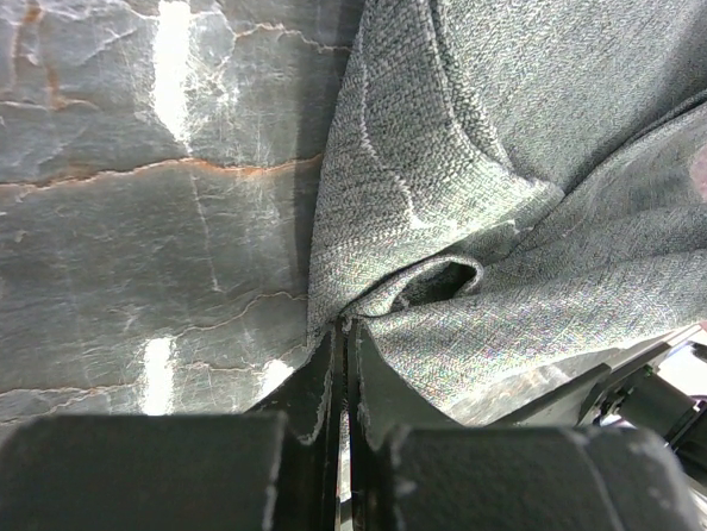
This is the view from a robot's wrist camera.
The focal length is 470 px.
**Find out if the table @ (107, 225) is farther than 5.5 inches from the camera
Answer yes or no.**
No

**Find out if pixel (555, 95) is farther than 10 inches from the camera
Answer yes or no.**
No

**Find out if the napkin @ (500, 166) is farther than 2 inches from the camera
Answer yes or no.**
Yes

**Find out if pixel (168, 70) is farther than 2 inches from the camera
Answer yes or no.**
Yes

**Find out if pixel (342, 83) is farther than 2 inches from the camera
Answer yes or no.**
Yes

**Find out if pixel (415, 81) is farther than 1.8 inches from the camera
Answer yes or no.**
Yes

